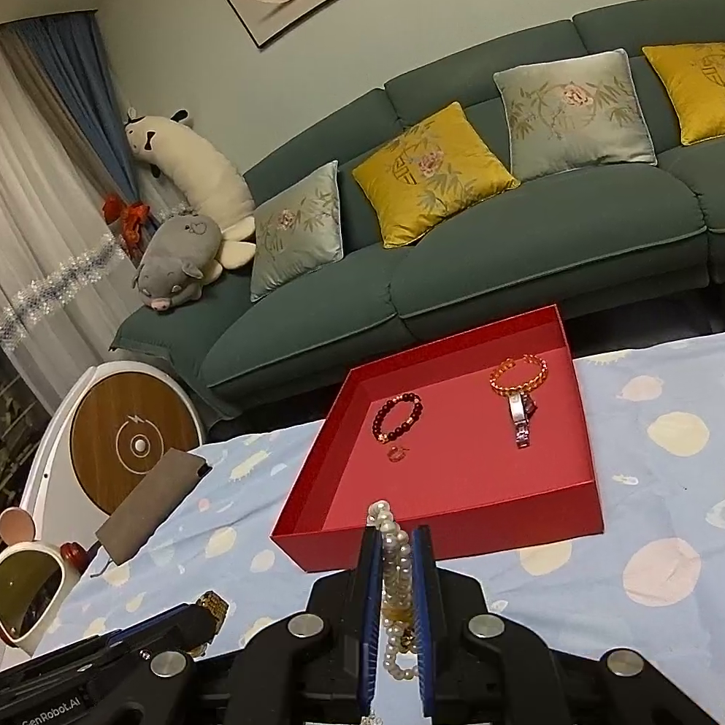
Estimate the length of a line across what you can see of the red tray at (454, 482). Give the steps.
Physical span: about 25.0 cm
Edge pixels: (299, 473), (585, 417)
Span in pixels = sqrt((585 - 299)^2 + (473 - 417)^2) = 291 px
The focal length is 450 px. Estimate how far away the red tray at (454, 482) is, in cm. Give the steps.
Distance from the camera = focal length * physical span / span in pixels = 450 * 25.0 / 291 = 38.7 cm
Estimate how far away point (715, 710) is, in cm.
13.9
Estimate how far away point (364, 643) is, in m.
0.073
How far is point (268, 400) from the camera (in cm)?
134.9
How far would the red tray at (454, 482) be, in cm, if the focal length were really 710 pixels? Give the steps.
Distance from the camera = focal length * physical span / span in pixels = 710 * 25.0 / 291 = 61.0 cm
